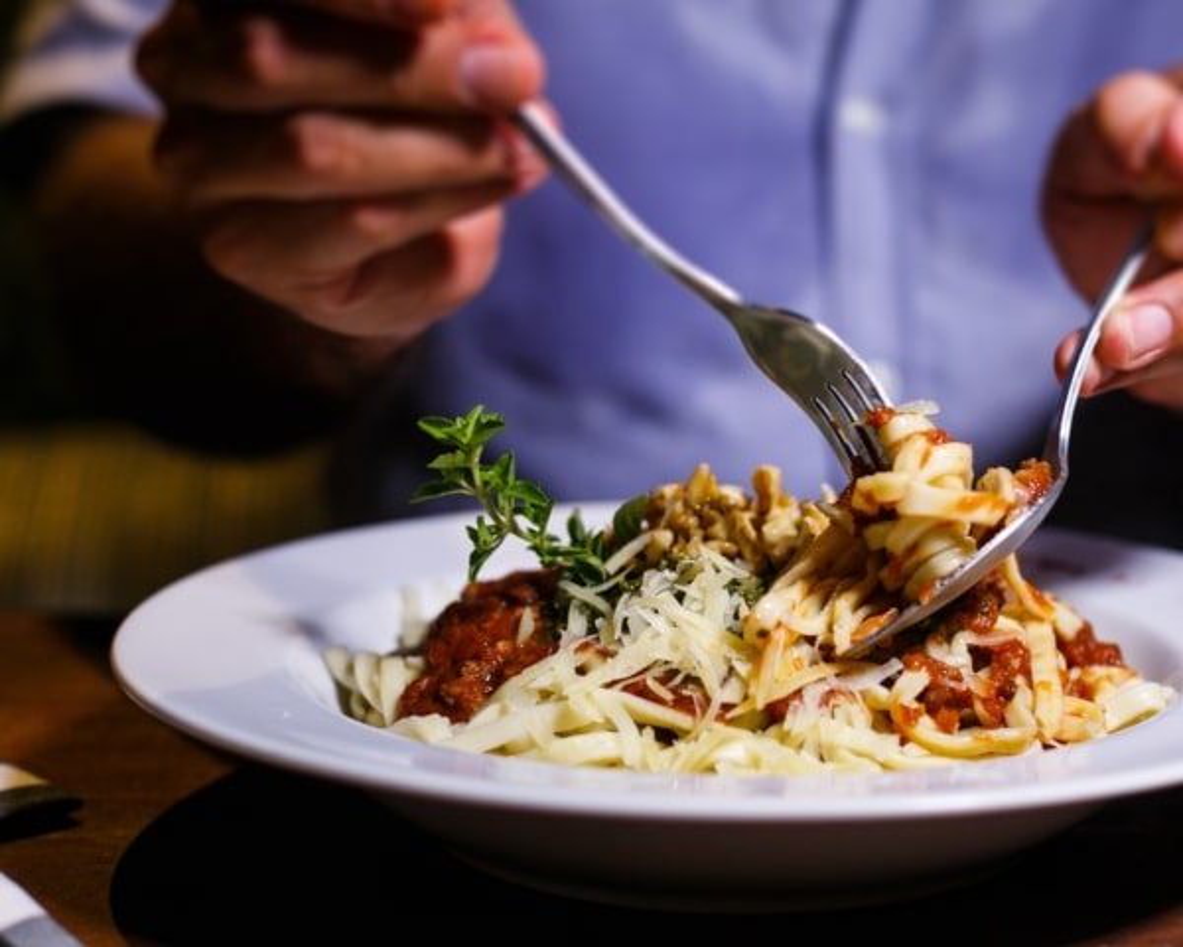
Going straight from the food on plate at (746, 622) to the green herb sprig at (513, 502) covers 0.08 m.
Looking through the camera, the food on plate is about 0.55 m away.
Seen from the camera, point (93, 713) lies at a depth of 0.64 m.
